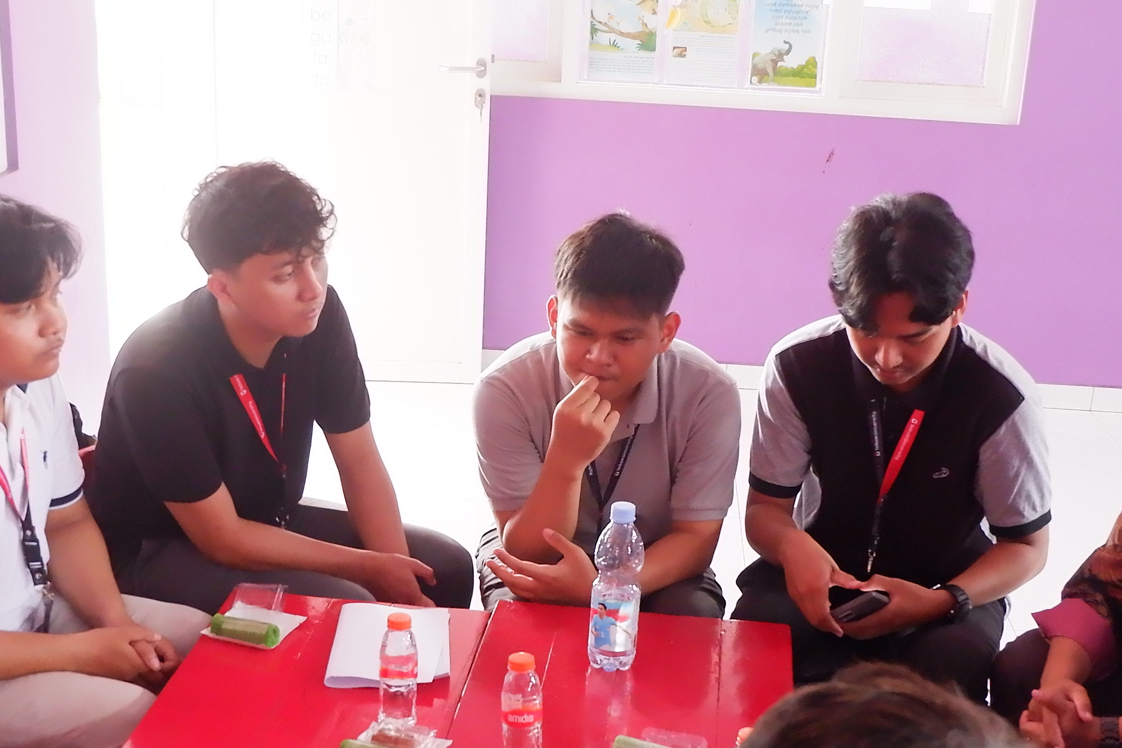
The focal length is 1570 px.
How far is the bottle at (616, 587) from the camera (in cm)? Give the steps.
Endpoints: (624, 502), (607, 671)
Physical span ≈ 23.1 cm
Span in the image = √((624 − 607)² + (671 − 502)²) = 170 px
Depth = focal length × physical span / span in the image = 1570 × 23.1 / 170 = 213.3 cm
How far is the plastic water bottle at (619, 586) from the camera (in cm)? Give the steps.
Endpoints: (622, 502), (611, 671)
Physical span ≈ 23.0 cm
Span in the image = √((622 − 611)² + (671 − 502)²) = 169 px
Depth = focal length × physical span / span in the image = 1570 × 23.0 / 169 = 213.7 cm
